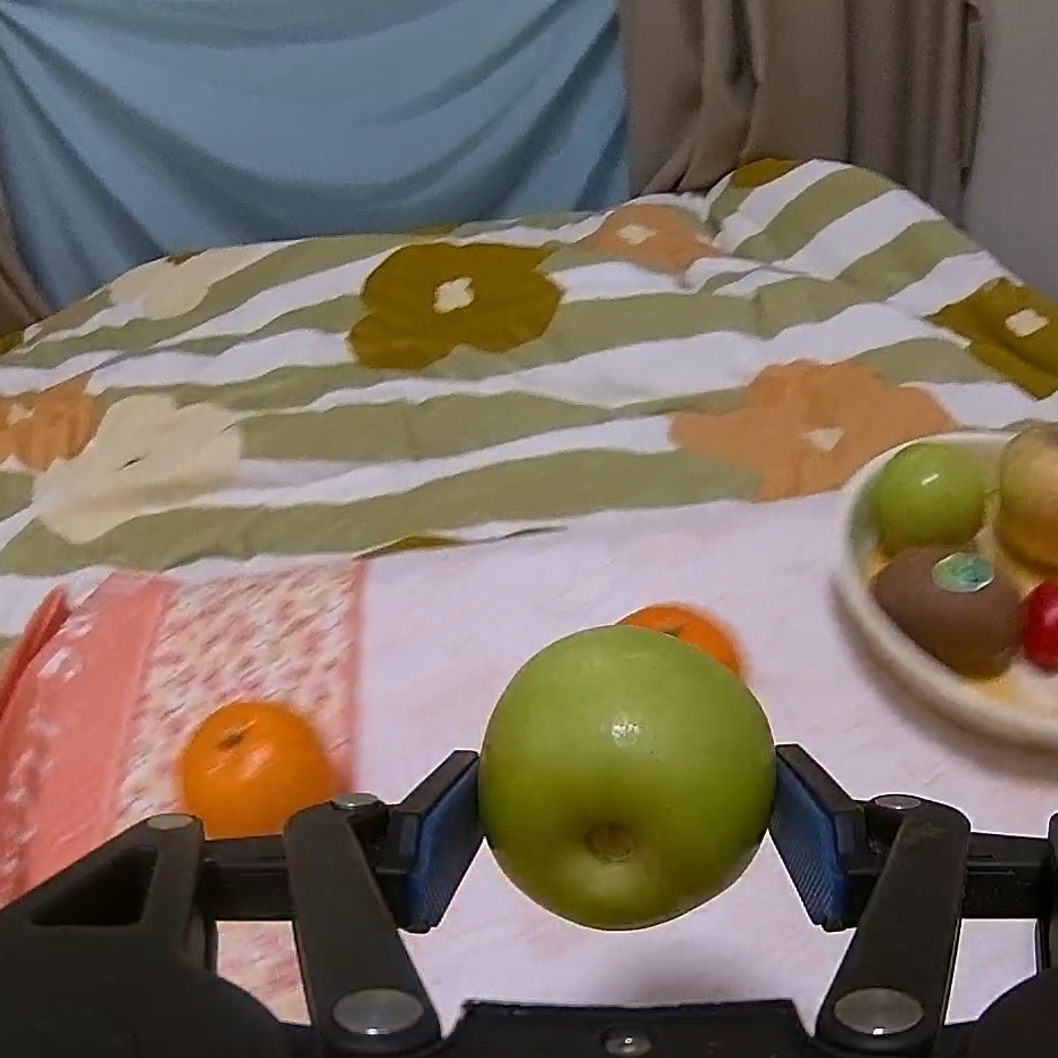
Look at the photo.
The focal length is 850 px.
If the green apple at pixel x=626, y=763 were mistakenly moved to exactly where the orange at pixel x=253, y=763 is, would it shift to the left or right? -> left
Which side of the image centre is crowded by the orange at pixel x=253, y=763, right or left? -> left
